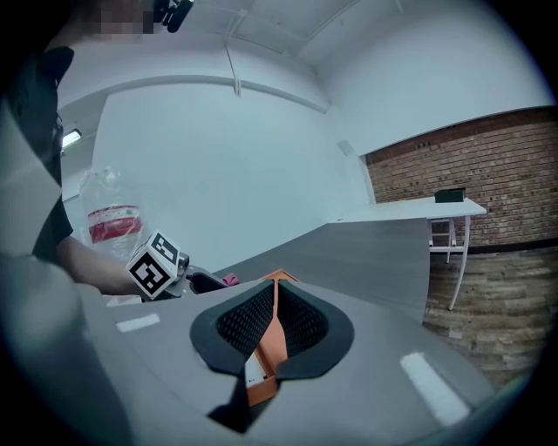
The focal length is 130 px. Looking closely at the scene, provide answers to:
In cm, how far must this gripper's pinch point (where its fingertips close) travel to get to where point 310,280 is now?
34.7

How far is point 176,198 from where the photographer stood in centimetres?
59.4

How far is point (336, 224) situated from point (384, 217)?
1.207 feet

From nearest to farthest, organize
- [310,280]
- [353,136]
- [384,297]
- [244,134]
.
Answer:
[384,297] < [310,280] < [244,134] < [353,136]

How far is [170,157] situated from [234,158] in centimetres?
37.7

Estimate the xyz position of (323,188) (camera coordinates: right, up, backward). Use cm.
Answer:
(42.2, 27.5, -117.7)

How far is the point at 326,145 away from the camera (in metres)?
1.279

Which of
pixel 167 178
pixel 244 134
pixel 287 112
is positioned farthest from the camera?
pixel 287 112

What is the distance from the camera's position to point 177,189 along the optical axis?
1.954 ft

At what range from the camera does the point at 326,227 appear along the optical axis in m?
1.017

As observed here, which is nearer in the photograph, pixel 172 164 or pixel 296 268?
pixel 296 268

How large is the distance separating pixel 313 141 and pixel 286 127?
0.320m

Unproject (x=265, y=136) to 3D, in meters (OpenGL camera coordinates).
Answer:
(-0.098, 0.613, -0.894)

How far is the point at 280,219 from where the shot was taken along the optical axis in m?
0.910

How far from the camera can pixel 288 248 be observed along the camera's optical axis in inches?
30.73

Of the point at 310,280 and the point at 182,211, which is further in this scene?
the point at 182,211

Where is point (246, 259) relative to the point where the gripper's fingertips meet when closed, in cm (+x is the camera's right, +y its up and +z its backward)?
(-18.9, -19.7, -66.3)

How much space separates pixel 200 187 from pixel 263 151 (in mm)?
497

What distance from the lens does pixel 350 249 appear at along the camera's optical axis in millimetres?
521

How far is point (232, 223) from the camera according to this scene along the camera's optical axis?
741 millimetres

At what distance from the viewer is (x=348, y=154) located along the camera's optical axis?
142.9 cm

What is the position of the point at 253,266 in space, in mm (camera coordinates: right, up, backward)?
(-130, -247, -648)

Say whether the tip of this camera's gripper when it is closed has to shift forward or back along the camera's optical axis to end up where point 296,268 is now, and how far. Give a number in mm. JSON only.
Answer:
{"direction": "forward", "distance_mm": 401}

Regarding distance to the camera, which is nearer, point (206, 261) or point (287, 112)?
point (206, 261)

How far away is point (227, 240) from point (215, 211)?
18.0 centimetres

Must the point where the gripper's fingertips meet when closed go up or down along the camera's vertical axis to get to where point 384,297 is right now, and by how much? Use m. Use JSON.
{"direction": "down", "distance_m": 0.128}

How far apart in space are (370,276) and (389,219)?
2.012 ft
